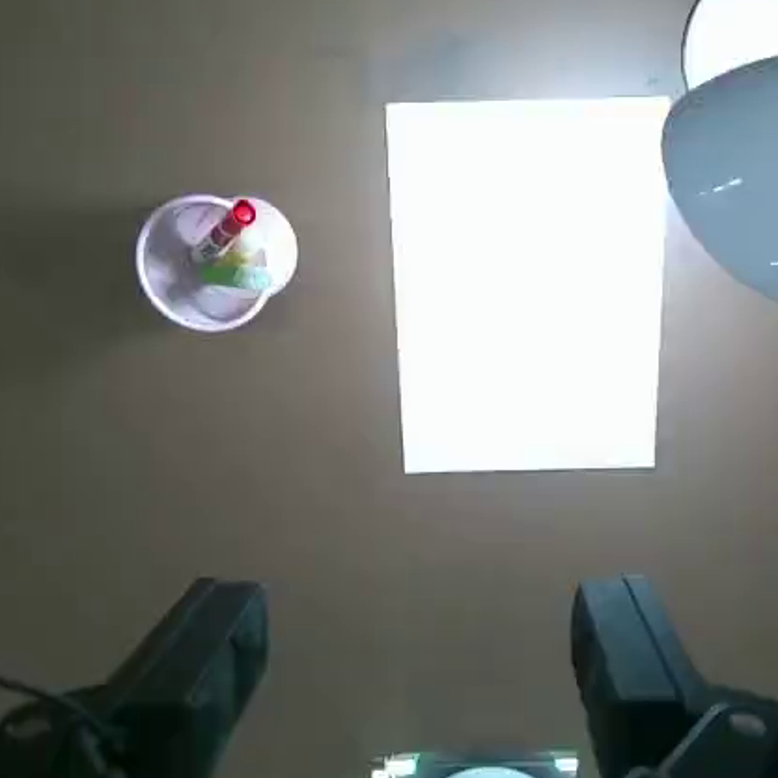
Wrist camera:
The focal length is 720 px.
the paper located at (527, 282) width across (inches)	8.4
the cup located at (217, 262) depth from viewpoint (inches)	19.0
the paper located at (527, 282) depth (inches)	22.6
